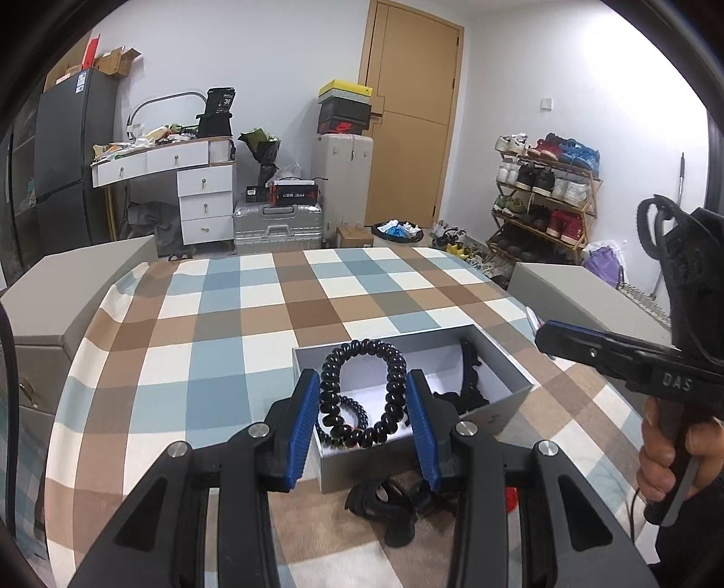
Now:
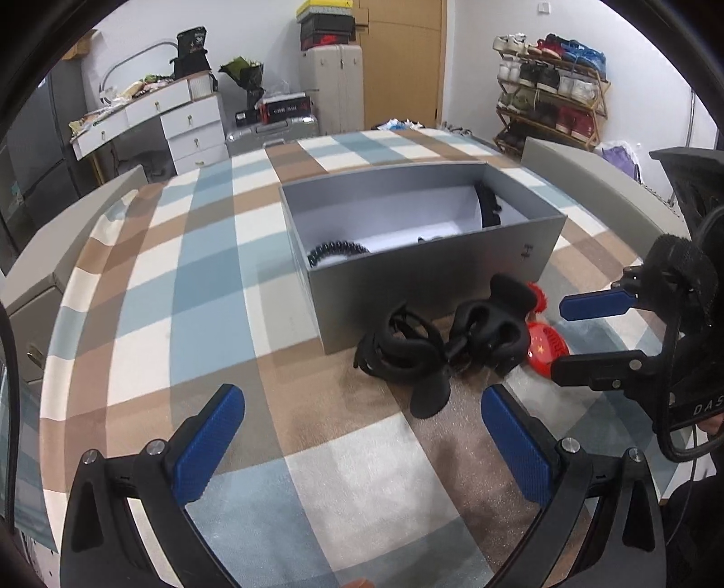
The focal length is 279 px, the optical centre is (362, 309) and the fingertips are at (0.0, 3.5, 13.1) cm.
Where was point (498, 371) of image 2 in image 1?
[454, 514]
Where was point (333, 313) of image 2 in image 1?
[333, 472]
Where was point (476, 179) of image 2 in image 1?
[461, 337]
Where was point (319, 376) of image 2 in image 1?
[316, 509]
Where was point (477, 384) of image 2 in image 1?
[437, 521]
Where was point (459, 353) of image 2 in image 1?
[425, 506]
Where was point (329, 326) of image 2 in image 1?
[328, 479]
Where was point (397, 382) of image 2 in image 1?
[376, 521]
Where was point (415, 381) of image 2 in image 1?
[389, 522]
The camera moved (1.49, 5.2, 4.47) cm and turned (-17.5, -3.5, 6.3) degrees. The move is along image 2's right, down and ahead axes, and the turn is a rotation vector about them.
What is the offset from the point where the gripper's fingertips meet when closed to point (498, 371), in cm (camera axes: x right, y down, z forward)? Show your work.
Same point in image 1: (454, 514)
Lens distortion: too large to triangulate
Estimated depth ≈ 13.5 cm
Right of the camera ≈ 7.3 cm
Down from the camera ≈ 3.4 cm
From the fingertips = (right, down, depth) - fingertips = (7.3, 3.4, 13.5) - (0.0, 3.5, 13.1) = (7.3, -0.1, 0.4) cm
Between the fingers? no
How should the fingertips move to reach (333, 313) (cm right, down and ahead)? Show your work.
Same point in image 1: (333, 472)
Lens distortion: too large to triangulate
Estimated depth ≈ 13.3 cm
Right of the camera = (x - centre x) × depth / focal length = (333 - 362) × 13.3 / 279 = -1.4 cm
Down from the camera = (y - centre y) × depth / focal length = (313 - 309) × 13.3 / 279 = 0.2 cm
From the fingertips = (right, down, depth) - fingertips = (-1.4, 0.2, 13.3) - (0.0, 3.5, 13.1) = (-1.4, -3.3, 0.2) cm
Between the fingers? no
